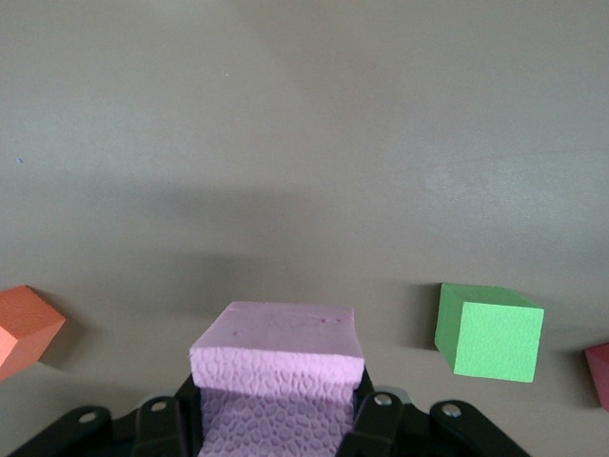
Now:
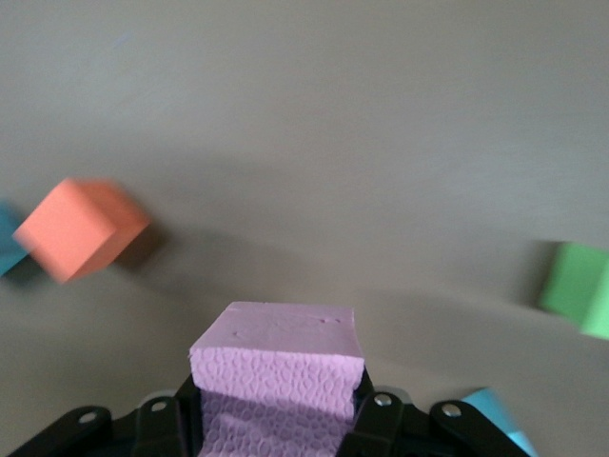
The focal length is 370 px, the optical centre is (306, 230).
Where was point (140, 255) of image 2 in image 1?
[65, 347]
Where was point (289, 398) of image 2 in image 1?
moved
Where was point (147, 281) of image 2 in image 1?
[75, 370]
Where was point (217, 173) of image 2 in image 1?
[120, 264]
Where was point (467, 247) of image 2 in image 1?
[353, 299]
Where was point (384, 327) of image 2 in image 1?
hidden
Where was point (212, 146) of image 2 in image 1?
[111, 240]
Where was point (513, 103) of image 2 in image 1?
[366, 163]
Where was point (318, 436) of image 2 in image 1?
moved
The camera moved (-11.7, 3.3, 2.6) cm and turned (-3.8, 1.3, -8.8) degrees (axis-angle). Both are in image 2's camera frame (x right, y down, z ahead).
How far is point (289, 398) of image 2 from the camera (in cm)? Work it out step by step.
Match in image 1: it moved, so can't triangulate
Estimated depth ~ 12.0 cm
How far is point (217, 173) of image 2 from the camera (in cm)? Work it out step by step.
Match in image 1: (120, 264)
Lens distortion: small
With the camera's turn undone = (120, 264) rotated by (3.8, -1.3, 8.8) degrees = (108, 210)
Shift in x = 108 - 217 = -109 px
Pixels from centre = 108 - 306 = -198 px
Depth = (focal length * move right - pixels from centre * move ahead) / shift = (370 * (-11.7) - (-198) * 2.6) / (-109) = (-4329 - (-514.8)) / (-109) = -3814.2 / (-109) = 35.0 cm
